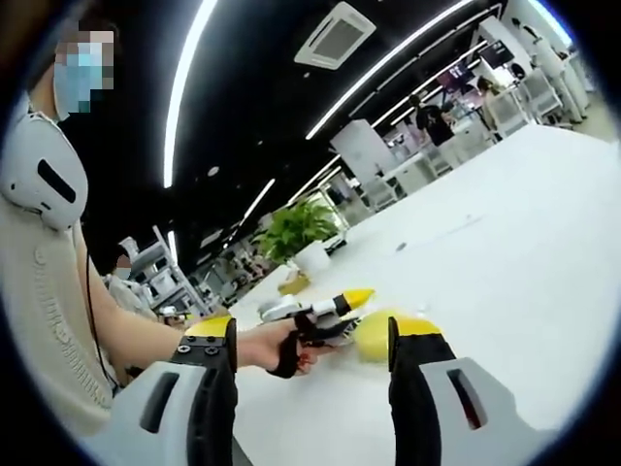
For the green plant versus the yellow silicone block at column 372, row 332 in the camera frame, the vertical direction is up.
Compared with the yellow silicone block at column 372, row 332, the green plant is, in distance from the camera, farther.
